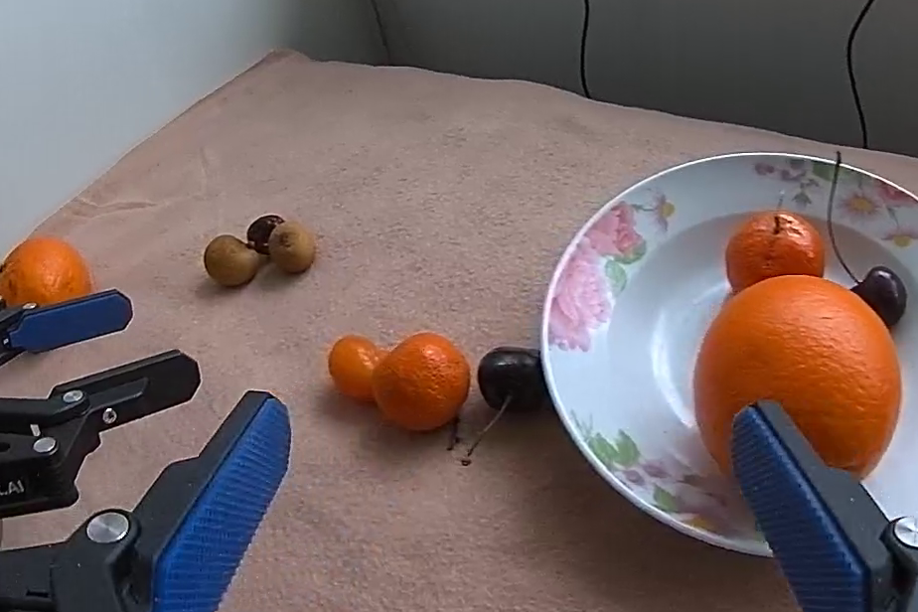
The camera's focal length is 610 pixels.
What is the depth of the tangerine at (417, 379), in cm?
22.3
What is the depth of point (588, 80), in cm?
53.3
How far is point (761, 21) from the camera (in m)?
0.409
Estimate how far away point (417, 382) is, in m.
0.211
